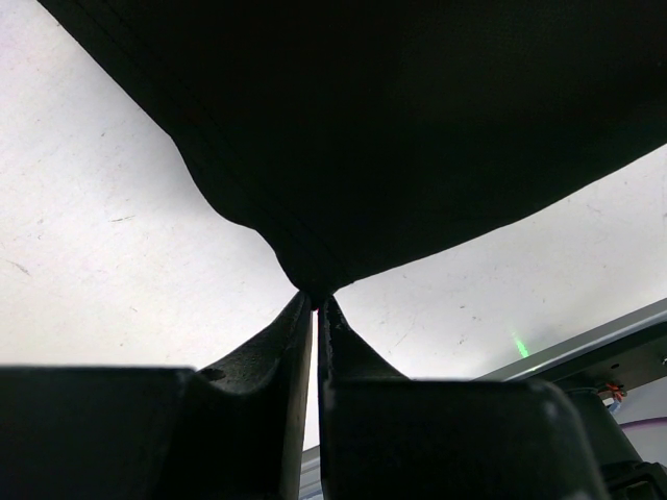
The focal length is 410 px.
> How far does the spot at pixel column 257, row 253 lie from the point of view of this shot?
19.0 centimetres
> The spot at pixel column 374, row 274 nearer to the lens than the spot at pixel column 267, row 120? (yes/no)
No
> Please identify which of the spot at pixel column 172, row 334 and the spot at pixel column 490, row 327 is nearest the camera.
The spot at pixel column 172, row 334
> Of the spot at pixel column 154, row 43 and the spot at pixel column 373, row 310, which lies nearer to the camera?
The spot at pixel column 154, row 43
